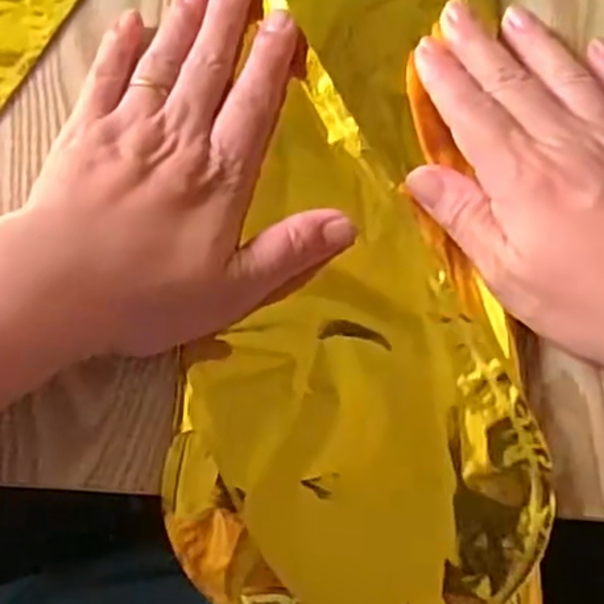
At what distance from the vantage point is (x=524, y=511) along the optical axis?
0.298 m

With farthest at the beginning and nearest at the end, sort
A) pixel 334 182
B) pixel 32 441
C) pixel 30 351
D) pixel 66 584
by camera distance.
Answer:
pixel 66 584 → pixel 334 182 → pixel 32 441 → pixel 30 351

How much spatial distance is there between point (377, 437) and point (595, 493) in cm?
8.3

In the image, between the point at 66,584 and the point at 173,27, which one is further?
the point at 66,584

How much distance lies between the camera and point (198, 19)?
32.3cm

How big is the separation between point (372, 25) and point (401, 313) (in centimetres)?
12.4

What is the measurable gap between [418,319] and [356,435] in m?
0.050

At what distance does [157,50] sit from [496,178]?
0.461 feet

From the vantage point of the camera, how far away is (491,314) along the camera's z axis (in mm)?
315

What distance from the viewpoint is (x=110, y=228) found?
26.7cm

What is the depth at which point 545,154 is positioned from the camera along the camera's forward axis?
0.968 feet

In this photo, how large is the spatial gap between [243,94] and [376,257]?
0.082 meters

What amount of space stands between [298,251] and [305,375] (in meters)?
0.047

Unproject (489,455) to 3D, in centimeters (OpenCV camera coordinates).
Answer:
(6.6, 5.4, 30.4)

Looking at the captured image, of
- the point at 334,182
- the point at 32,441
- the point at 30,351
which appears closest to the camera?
the point at 30,351

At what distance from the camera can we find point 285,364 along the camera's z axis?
31.0 centimetres

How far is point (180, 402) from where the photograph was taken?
0.996 feet

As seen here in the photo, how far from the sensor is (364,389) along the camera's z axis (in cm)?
31.2

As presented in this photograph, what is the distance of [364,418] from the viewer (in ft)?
1.017

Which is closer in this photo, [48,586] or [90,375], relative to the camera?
[90,375]

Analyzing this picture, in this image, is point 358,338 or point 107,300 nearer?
point 107,300

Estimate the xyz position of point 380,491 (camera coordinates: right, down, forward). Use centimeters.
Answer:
(2.7, 6.8, 30.5)

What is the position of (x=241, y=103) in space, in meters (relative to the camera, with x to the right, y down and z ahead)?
(-0.023, -0.077, 0.308)
